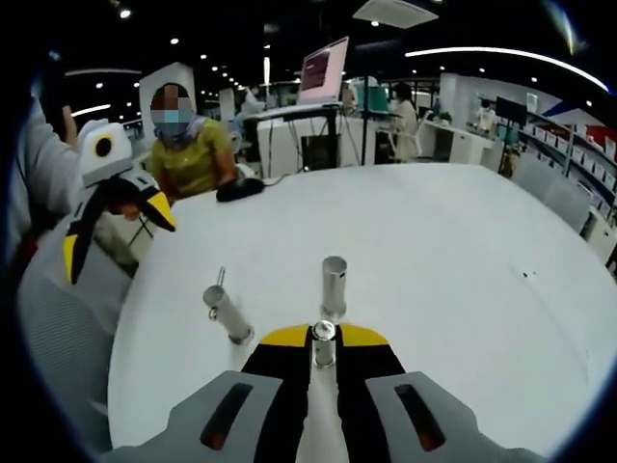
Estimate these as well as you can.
Input: Let me know the depth of the spot at (400, 347). In meters, please. No need to be exact. Number only.
Output: 0.15
Input: Need the closer of the spot at (359, 250) and the spot at (209, 297) to the camera.
Output: spot at (209, 297)
Input: How far is the spot at (430, 265) from me, looking through this camera? In meters, please. No need to be exact. Number only.
Output: 0.23
Input: Checking: how far is the spot at (331, 384) from my camera right now? In meters, please. No need to be exact. Number only.
Output: 0.13
Input: What is the depth value of the spot at (278, 274)? In meters, please. No need to be exact. Number only.
Output: 0.24
Input: Find the real distance, not the image one, between the spot at (278, 274) and the spot at (331, 384). In meters, please. No need to be exact. Number only.
Output: 0.14
Input: If I'm looking through this camera, how far away is the spot at (435, 265)? In meters, please. No need to be exact. Number only.
Output: 0.23
